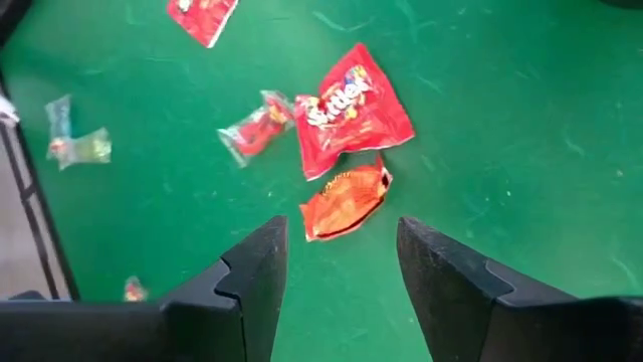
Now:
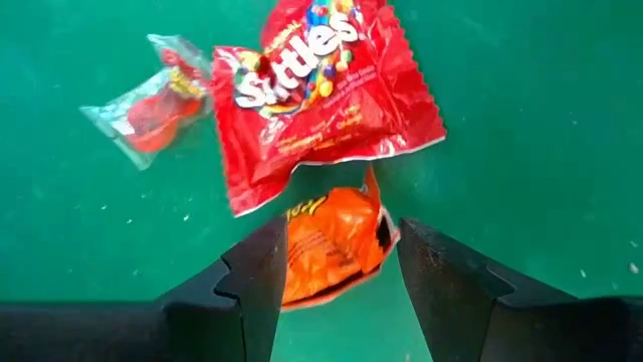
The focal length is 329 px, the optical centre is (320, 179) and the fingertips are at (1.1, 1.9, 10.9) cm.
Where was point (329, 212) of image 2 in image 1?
[357, 174]
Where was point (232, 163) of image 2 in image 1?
[306, 153]
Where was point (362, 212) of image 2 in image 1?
[374, 173]
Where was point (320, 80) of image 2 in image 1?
[351, 110]
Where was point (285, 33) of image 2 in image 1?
[333, 87]
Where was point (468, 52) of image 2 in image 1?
[424, 94]
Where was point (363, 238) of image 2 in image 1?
[375, 184]
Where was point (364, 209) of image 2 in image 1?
[375, 171]
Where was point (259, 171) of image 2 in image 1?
[320, 156]
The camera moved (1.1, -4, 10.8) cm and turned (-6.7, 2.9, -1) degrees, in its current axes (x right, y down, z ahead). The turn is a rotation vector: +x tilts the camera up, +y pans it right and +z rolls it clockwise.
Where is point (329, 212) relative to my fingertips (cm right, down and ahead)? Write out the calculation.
Match in image 1: (357, 174)
Lens distortion: small
With the camera's turn undone = (357, 174) rotated by (6.7, -2.9, 1) degrees = (341, 136)
Disparity in y = 136 - 212 = -76 px
Pixels from centre = 136 - 179 = -43 px
Depth = (focal length × move down - pixels from centre × move ahead) / disparity = (329 × (-4) - (-43) × 10.8) / (-76) = (-1316 - (-464.4)) / (-76) = -851.6 / (-76) = 11.2 cm
Right of the camera = (x - centre x) × depth / focal length = (329 - 320) × 11.2 / 329 = 0.3 cm
Down from the camera = (y - centre y) × depth / focal length = (212 - 179) × 11.2 / 329 = 1.1 cm
Offset = (right, down, depth) - fingertips = (0.3, 1.1, 11.2) - (1.1, 1.9, 10.9) = (-0.8, -0.8, 0.3) cm
Would closing now pinch that exact spot? maybe
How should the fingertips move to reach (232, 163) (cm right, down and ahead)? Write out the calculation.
Match in image 1: (306, 153)
Lens distortion: small
With the camera's turn undone = (306, 153) rotated by (6.7, -2.9, 1) degrees = (290, 113)
Disparity in x = 290 - 232 = 58 px
Pixels from centre = 290 - 320 = -30 px
Depth = (focal length × move right - pixels from centre × move ahead) / disparity = (329 × 1.1 - (-30) × 10.8) / 58 = (361.9 - (-324)) / 58 = 685.9 / 58 = 11.8 cm
Right of the camera = (x - centre x) × depth / focal length = (232 - 320) × 11.8 / 329 = -3.2 cm
Down from the camera = (y - centre y) × depth / focal length = (163 - 179) × 11.8 / 329 = -0.6 cm
Offset = (right, down, depth) - fingertips = (-3.2, -0.6, 11.8) - (1.1, 1.9, 10.9) = (-4.3, -2.5, 0.9) cm
Would closing now pinch that exact spot? no
